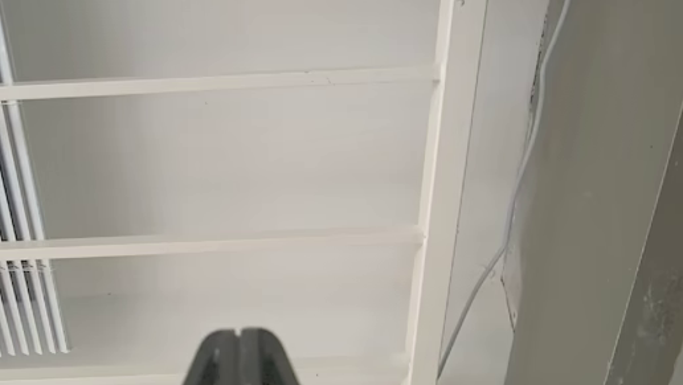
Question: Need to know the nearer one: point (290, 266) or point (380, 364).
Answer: Point (380, 364).

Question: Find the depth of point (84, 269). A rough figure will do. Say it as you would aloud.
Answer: One hundred one centimetres.

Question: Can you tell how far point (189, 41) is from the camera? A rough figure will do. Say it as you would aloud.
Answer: Ninety-five centimetres.

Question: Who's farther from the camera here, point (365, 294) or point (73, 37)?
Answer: Point (365, 294).

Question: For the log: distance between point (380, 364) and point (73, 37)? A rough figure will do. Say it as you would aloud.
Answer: Sixty-four centimetres.

